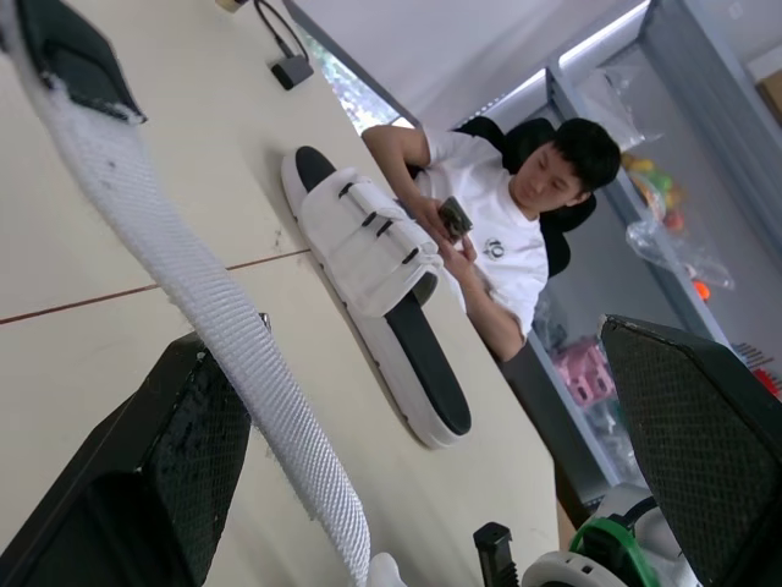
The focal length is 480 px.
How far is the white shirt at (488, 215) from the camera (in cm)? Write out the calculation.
Physical size ~ 48.4 cm
Edges: (432, 131), (539, 290)
Apparent size = sqrt((539 - 432)**2 + (290 - 131)**2) = 192 px
Depth = focal length * physical size / apparent size = 480 * 48.4 / 192 = 121.0 cm
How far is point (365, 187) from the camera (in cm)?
34.7
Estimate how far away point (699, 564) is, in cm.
7.0
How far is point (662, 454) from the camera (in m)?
0.08
